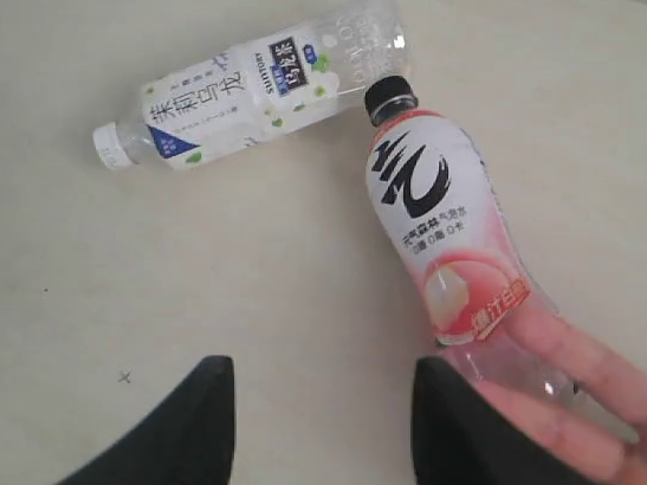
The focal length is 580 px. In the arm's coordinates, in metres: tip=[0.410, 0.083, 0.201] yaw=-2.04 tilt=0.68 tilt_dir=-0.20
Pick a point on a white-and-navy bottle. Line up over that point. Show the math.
White-and-navy bottle: at (253, 77)
Where the gripper would land: (399, 412)
Gap right in the image ≈ -0.081 m
Gap up in the image ≈ 0.197 m
Image right, in the arm's axes = (cos(yaw), sin(yaw)) = (cos(-2.04), sin(-2.04)) = (-0.452, -0.892)
Image up, in the arm's axes = (-sin(yaw), cos(yaw)) = (0.892, -0.452)
Move = gap right × image right + gap up × image up = -0.081 × (-0.452, -0.892) + 0.197 × (0.892, -0.452) = (0.212, -0.017) m
Goal = tip + move = (0.410, 0.083) + (0.212, -0.017) = (0.622, 0.066) m
Length of the move = √(0.212² + (-0.017)²) = 0.213 m
Lined up before the move (within 0.02 m)? 0.213 ≥ 0.02, so no
